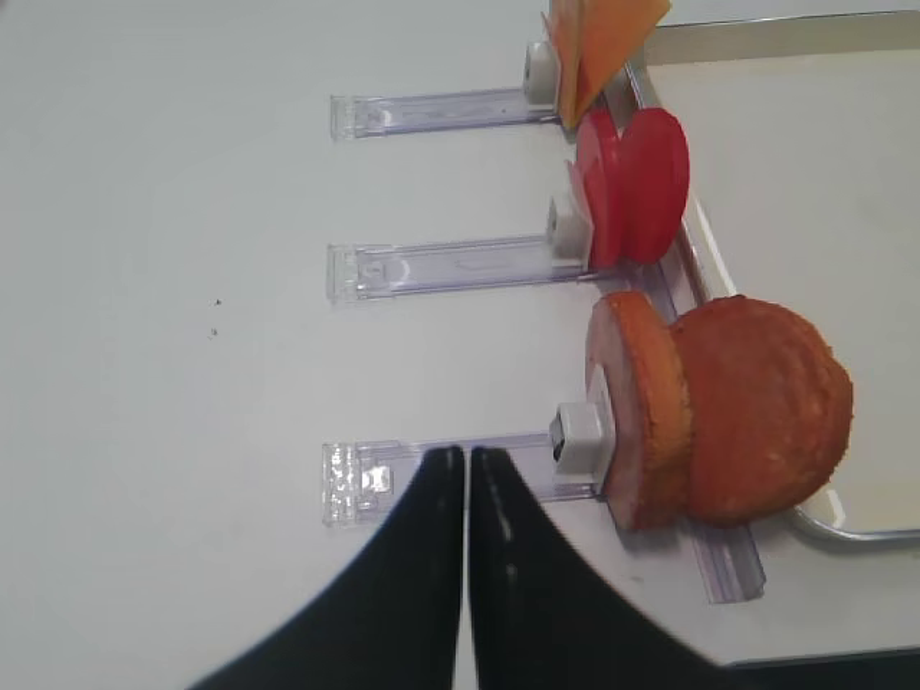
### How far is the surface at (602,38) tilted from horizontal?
~58 degrees

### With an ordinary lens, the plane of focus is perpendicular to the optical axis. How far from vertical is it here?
~57 degrees

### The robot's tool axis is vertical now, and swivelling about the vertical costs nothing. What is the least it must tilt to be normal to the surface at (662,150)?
~46 degrees

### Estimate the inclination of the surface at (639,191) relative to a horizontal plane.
~47 degrees

